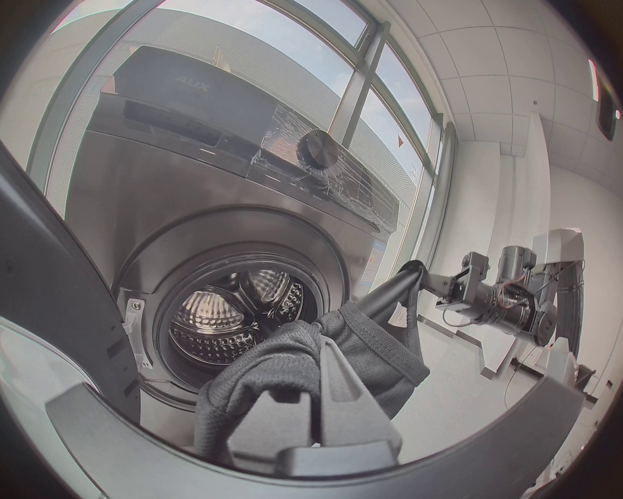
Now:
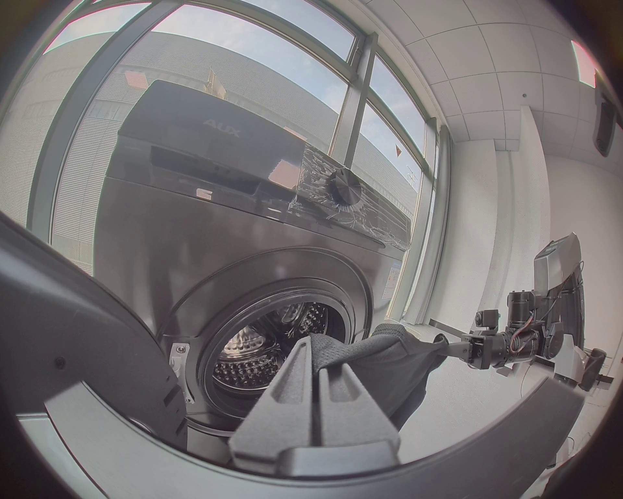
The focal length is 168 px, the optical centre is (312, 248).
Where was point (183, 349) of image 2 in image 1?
[139, 306]
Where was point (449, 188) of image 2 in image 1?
[449, 185]
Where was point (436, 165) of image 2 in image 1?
[438, 161]
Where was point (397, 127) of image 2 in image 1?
[400, 117]
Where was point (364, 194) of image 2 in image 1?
[342, 161]
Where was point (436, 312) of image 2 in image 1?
[425, 307]
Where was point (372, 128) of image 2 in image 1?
[376, 117]
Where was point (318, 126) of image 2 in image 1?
[317, 108]
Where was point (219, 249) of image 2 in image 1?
[177, 199]
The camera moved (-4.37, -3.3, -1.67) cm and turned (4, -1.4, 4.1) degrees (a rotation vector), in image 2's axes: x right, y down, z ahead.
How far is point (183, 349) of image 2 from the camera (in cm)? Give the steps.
Same point in image 1: (139, 306)
Lens distortion: too large to triangulate
Depth by eye ≈ 16.6 cm
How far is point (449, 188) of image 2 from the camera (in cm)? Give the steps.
Same point in image 1: (449, 185)
Lens distortion: too large to triangulate
Depth by eye ≈ 186.3 cm
